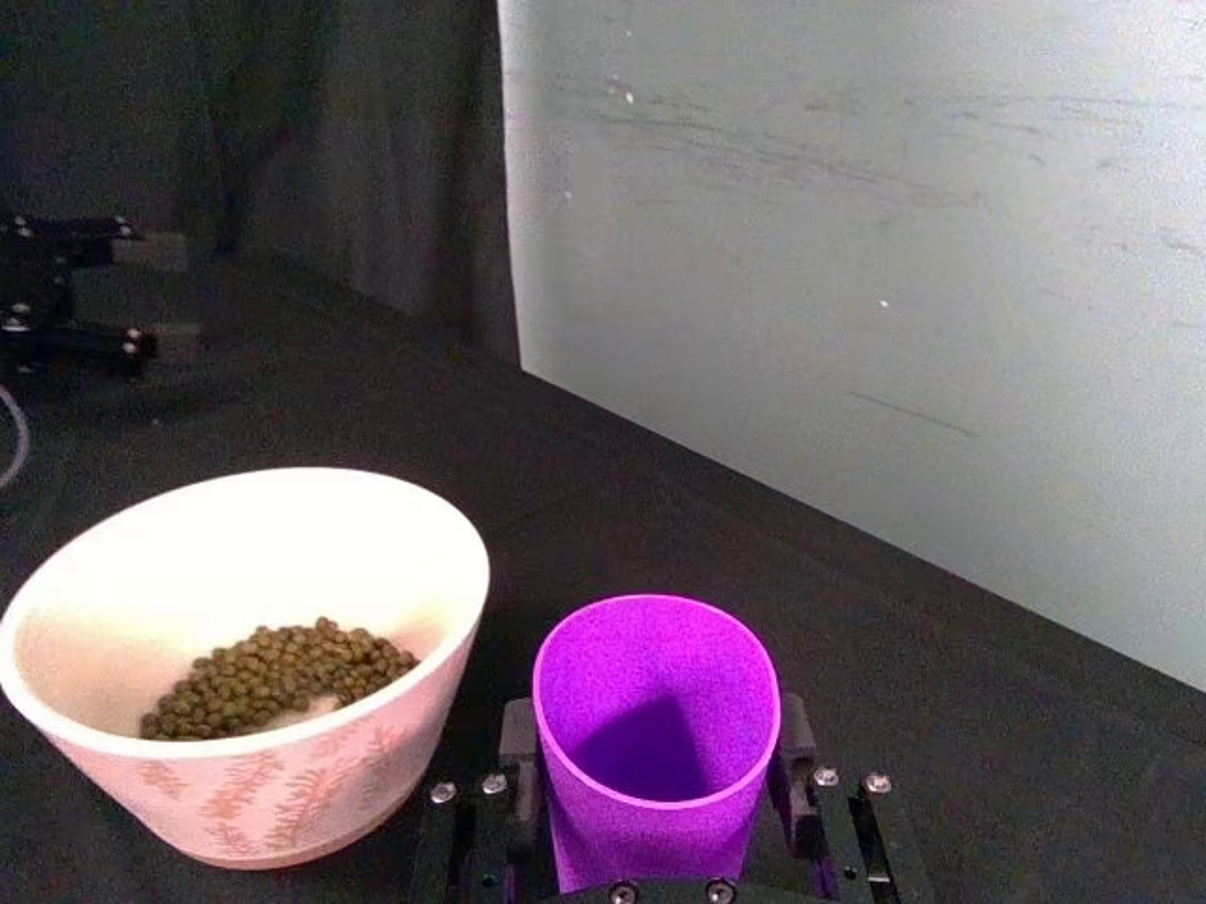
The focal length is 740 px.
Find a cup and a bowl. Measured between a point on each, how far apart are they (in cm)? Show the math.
Cup: at (656, 726), depth ≈ 17.4 cm
Bowl: at (115, 752), depth ≈ 16.8 cm
Difference in the image plane ≈ 12.4 cm
Depth difference = 17.4 − 16.8 = 0.6 cm
Total distance = √(difference in the image plane² + depth difference²) = √(12.4² + 0.6²) = 12.4 cm
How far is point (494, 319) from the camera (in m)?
0.875
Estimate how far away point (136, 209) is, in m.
0.737
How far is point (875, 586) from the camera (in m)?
0.375
